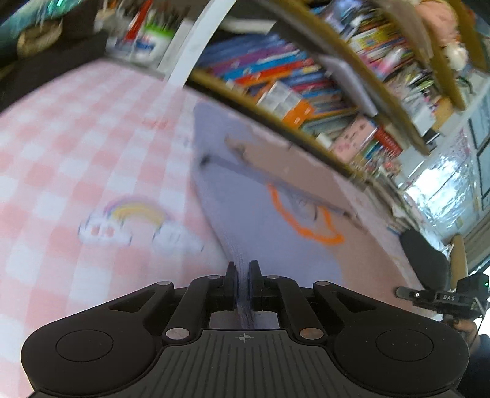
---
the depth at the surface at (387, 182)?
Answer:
0.711 metres.
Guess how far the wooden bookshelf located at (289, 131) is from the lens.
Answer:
0.629 metres.
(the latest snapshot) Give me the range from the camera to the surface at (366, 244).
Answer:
0.410 metres.
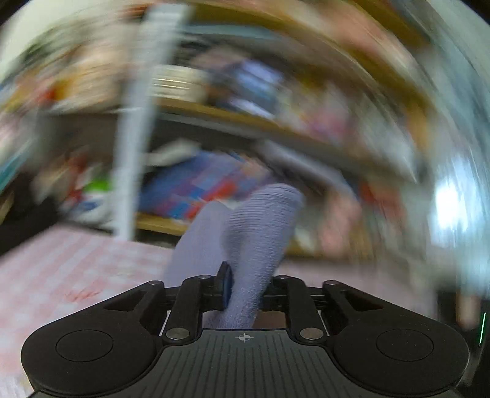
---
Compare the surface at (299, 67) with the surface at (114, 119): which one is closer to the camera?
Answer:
The surface at (299, 67).
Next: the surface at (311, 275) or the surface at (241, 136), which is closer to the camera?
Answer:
The surface at (311, 275).
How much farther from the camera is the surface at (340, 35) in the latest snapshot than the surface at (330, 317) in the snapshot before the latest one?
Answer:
0.361 metres.
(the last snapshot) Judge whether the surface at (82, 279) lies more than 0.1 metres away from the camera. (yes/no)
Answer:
Yes.
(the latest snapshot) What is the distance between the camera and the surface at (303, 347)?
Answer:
0.052 metres.
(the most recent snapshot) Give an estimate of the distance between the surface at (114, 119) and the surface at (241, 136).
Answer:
0.464 metres.
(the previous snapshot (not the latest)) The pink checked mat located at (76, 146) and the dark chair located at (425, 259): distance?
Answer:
0.885 metres.
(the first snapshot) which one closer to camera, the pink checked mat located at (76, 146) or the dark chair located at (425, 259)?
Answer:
The pink checked mat.
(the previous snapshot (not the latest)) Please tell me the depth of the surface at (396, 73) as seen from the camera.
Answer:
0.553 metres.
